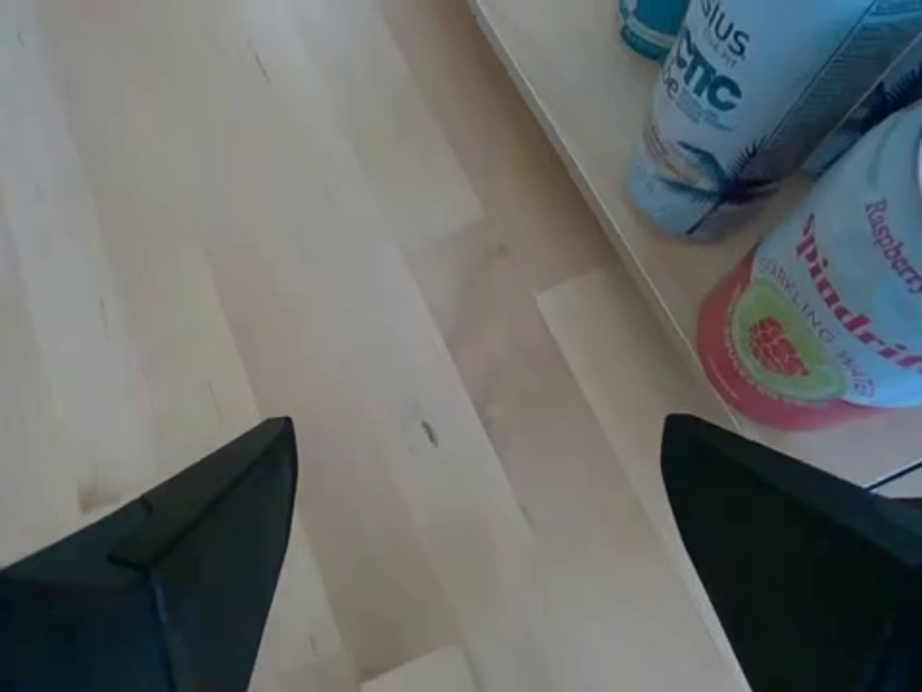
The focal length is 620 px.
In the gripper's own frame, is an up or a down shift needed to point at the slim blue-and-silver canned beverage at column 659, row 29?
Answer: up
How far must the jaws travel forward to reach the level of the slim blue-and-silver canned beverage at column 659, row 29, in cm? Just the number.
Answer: 19.9
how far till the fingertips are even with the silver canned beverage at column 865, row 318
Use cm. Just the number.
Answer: 4.0
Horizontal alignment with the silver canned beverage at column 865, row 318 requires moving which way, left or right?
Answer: right
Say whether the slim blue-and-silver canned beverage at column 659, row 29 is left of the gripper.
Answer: No.
